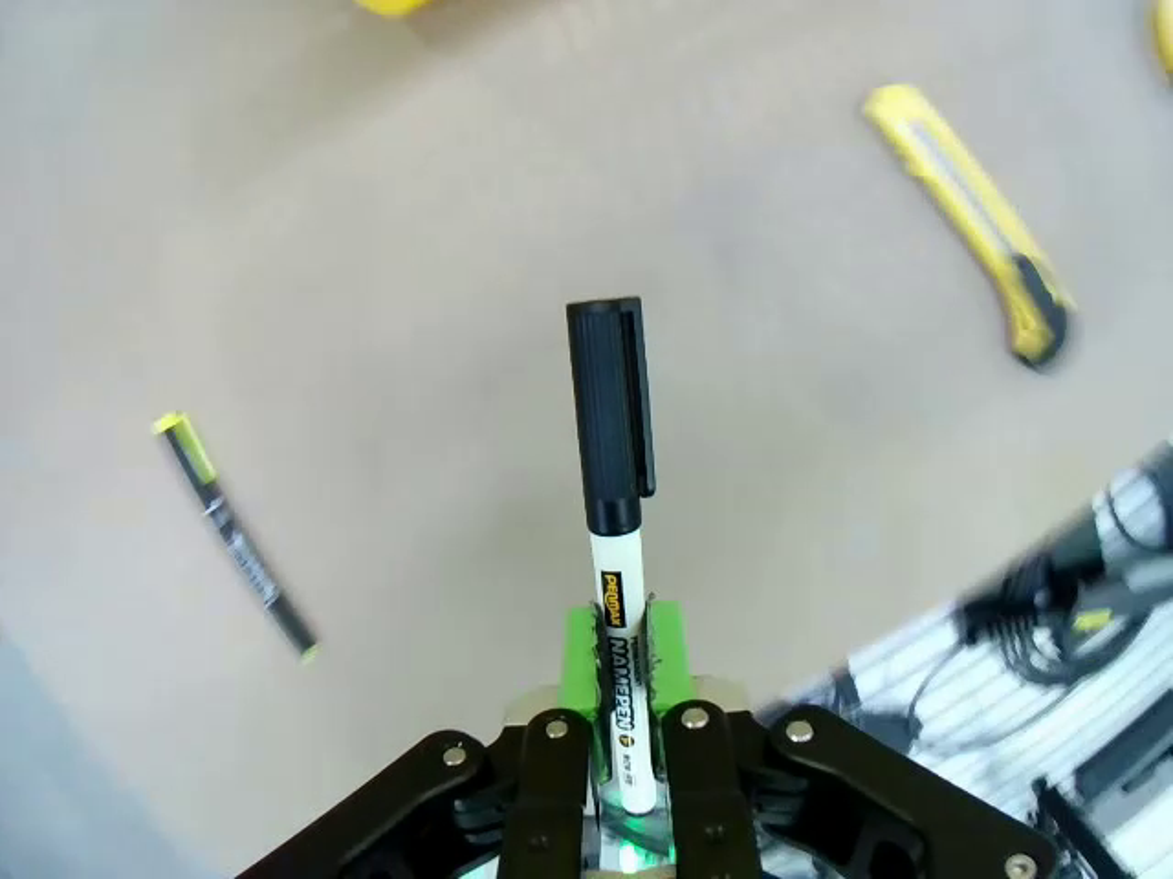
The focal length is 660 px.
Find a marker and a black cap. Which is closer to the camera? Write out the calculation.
Marker: at (173, 425), depth ≈ 27.0 cm
Black cap: at (609, 367), depth ≈ 12.8 cm
Compare the depths: 12.8 < 27.0
Answer: black cap
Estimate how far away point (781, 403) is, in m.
0.262
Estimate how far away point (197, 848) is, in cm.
34.9
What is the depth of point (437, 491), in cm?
27.6
